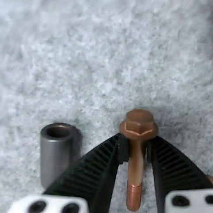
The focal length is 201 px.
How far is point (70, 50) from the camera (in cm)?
10.7
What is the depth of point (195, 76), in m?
0.115
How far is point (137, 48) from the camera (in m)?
0.108
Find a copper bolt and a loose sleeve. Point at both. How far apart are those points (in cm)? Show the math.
Copper bolt: pixel (138, 128), depth ≈ 10.5 cm
Loose sleeve: pixel (57, 148), depth ≈ 11.4 cm
Difference in the image plane ≈ 4.7 cm
Depth difference = 11.4 - 10.5 = 0.9 cm
Straight-line distance = √(difference in the image plane² + depth difference²) = √(4.7² + 0.9²) = 4.8 cm
